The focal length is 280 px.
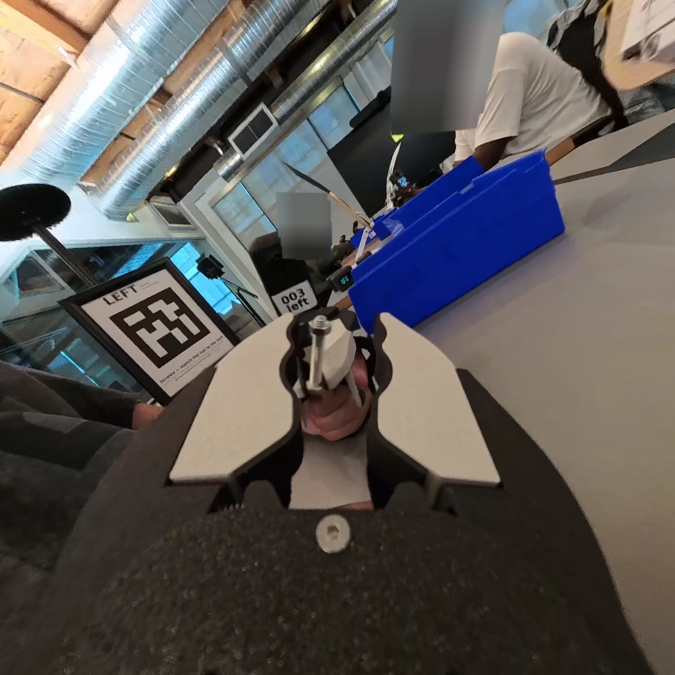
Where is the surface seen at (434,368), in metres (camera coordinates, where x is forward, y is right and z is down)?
(0.093, 0.032, 0.010)

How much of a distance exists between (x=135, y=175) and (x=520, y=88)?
138.98 inches

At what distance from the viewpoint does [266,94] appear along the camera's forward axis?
3.969 metres

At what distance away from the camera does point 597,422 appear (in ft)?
0.510

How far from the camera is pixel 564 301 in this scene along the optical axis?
10.02 inches

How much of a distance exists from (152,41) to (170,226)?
2399mm

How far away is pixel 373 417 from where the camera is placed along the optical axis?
76 mm

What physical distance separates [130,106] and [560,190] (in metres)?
3.290

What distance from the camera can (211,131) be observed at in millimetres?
3797

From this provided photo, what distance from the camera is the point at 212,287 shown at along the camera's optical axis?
192.87 inches

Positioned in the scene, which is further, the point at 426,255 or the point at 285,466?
the point at 426,255

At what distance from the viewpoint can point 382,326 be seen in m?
0.115

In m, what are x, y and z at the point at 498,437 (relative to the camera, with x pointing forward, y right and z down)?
(0.070, 0.040, 0.025)

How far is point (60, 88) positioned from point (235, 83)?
4.604 ft

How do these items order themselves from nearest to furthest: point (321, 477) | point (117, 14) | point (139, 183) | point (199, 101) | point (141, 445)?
point (141, 445) < point (321, 477) < point (117, 14) < point (199, 101) < point (139, 183)

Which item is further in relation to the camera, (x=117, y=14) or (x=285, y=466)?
(x=117, y=14)

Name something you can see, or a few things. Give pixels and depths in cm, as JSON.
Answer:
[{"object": "small silver hex nut", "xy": [320, 324], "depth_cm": 14.3}]

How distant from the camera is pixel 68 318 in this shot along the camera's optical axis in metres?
3.747
